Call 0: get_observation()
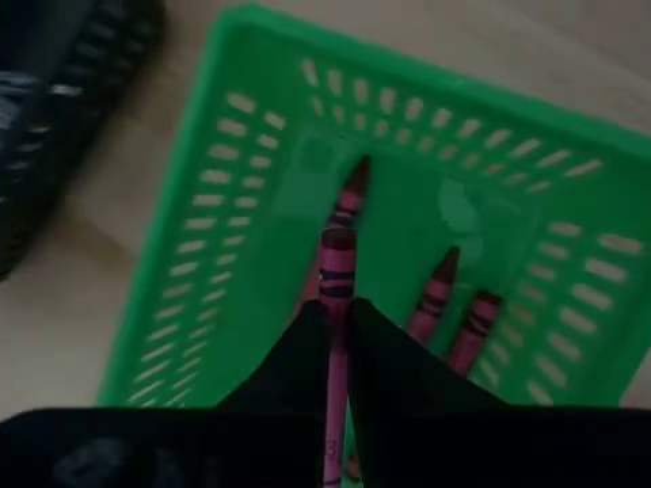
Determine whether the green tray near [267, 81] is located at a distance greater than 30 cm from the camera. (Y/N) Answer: N
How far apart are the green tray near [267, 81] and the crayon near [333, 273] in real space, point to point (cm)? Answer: 5.8 cm
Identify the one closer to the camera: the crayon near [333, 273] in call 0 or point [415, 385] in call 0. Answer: Point [415, 385] in call 0
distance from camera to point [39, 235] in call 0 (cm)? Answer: 17.5 cm
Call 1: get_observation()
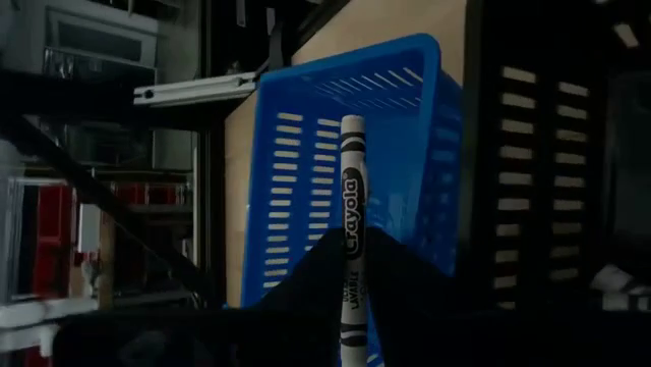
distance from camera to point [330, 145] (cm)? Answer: 19.8 cm
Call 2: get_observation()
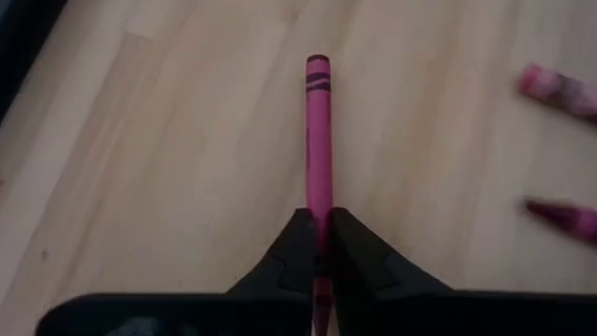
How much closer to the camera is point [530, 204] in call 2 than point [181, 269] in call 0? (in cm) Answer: 3.1 cm
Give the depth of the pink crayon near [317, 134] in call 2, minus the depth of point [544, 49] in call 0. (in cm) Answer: -4.0 cm
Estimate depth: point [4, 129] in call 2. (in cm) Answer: 12.8 cm
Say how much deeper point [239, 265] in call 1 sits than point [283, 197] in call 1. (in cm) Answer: 19.2 cm
